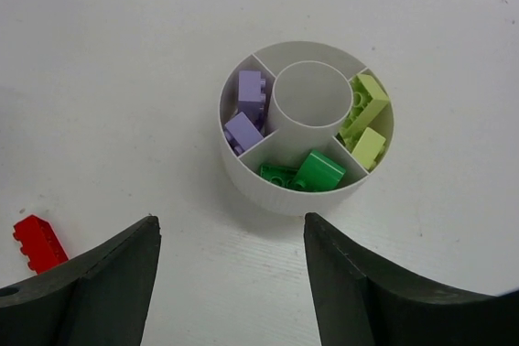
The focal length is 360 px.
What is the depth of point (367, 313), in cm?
7.3
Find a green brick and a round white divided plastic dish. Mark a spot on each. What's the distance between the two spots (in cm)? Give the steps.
Green brick: pixel (369, 147), depth ≈ 29.2 cm
Round white divided plastic dish: pixel (308, 90), depth ≈ 30.5 cm
Gap in the image plane ≈ 6.8 cm
Depth gap = 30.5 - 29.2 = 1.3 cm
Distance = √(gap in the image plane² + depth gap²) = √(6.8² + 1.3²) = 6.9 cm
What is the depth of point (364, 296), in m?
0.075
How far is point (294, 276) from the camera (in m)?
0.342
